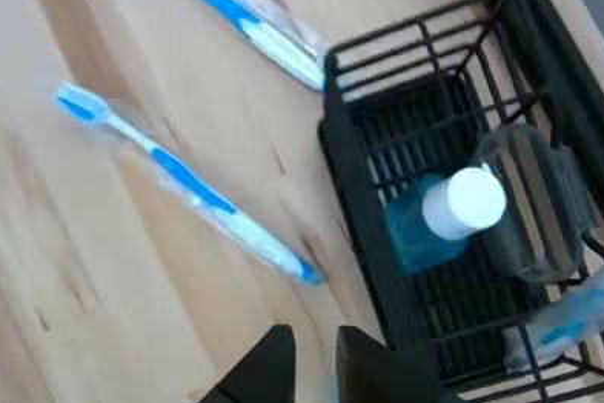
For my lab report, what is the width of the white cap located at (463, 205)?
roughly 2.9 cm
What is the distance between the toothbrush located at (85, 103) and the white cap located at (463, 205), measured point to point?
roughly 21.2 cm
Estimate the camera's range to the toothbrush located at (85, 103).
roughly 27.9 cm
